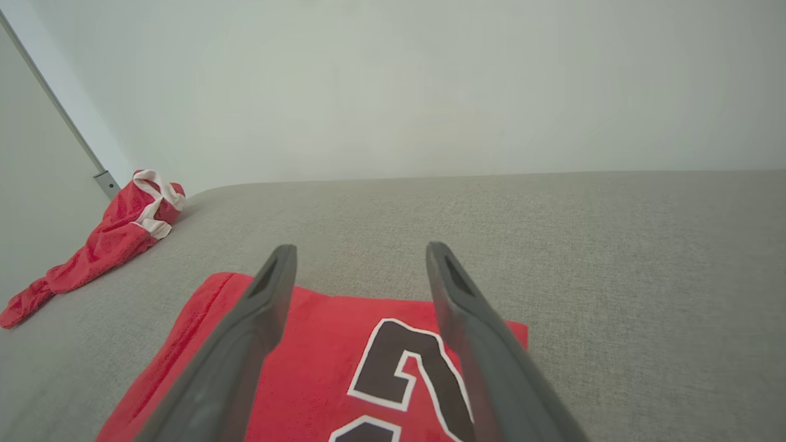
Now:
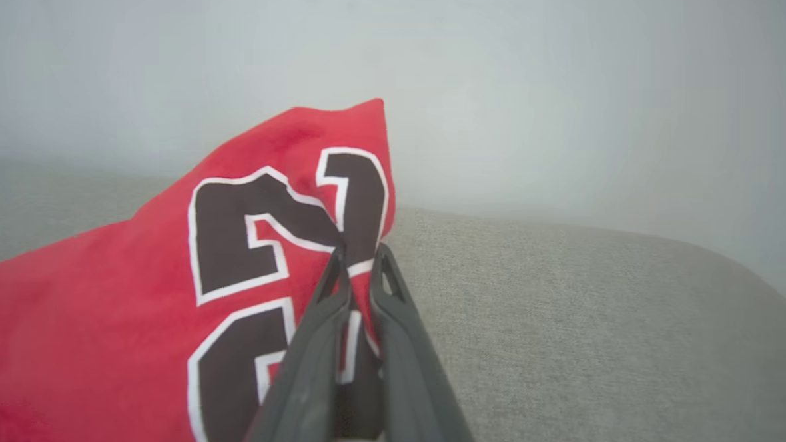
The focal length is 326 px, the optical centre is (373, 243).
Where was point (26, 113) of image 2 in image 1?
[305, 144]
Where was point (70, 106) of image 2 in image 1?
[337, 134]
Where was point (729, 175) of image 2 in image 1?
out of view
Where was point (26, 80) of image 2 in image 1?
[309, 120]
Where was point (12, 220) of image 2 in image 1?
[351, 194]
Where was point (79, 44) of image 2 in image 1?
[353, 88]
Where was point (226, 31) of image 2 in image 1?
[467, 56]
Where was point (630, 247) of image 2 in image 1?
out of view
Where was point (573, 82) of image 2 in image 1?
out of view
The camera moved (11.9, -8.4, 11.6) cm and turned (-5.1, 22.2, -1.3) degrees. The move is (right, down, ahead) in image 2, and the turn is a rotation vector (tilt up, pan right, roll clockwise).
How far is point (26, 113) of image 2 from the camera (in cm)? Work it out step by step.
In image 1: (305, 144)
Lens distortion: too large to triangulate
Depth: about 45.0 cm
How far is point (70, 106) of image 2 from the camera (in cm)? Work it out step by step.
In image 1: (337, 134)
Lens distortion: too large to triangulate
Depth: about 43.4 cm
